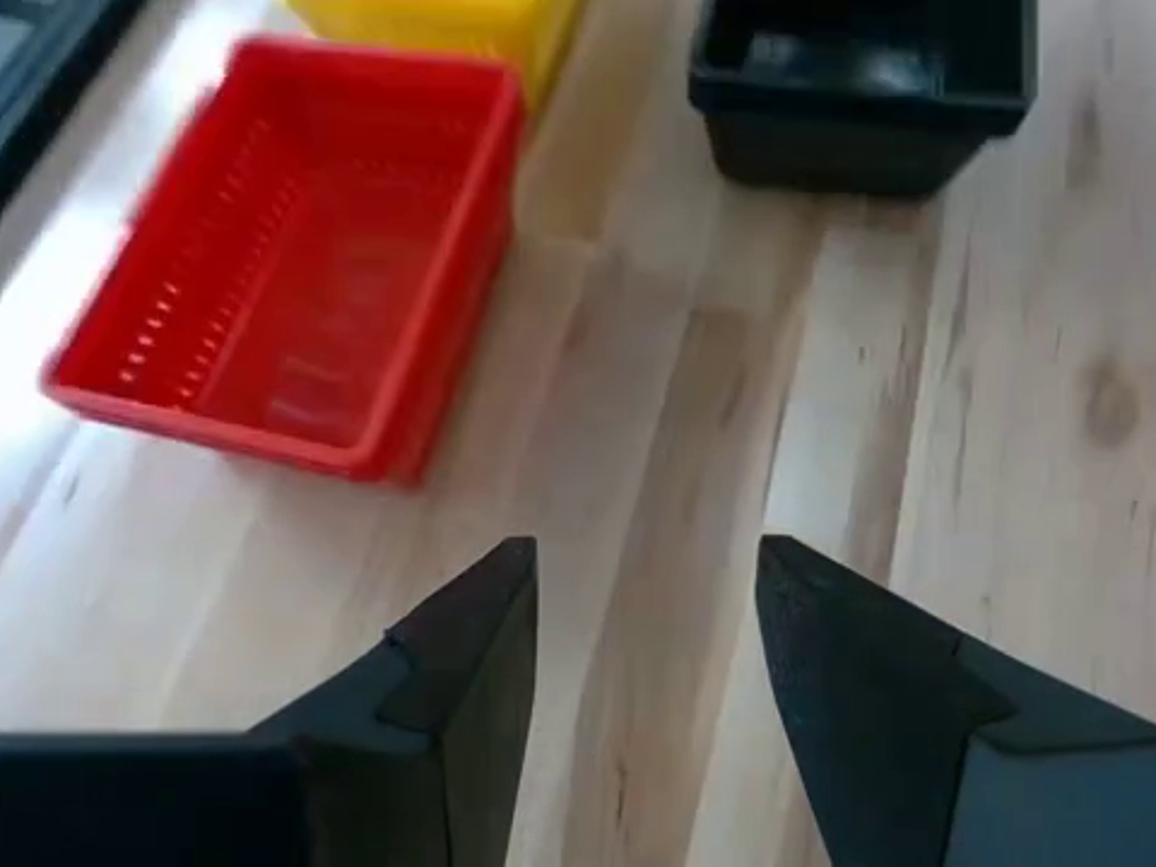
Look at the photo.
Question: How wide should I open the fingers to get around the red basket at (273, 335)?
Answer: 11.7cm

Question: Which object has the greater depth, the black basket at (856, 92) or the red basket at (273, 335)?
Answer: The red basket

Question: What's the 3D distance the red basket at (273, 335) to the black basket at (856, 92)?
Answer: 23.0cm

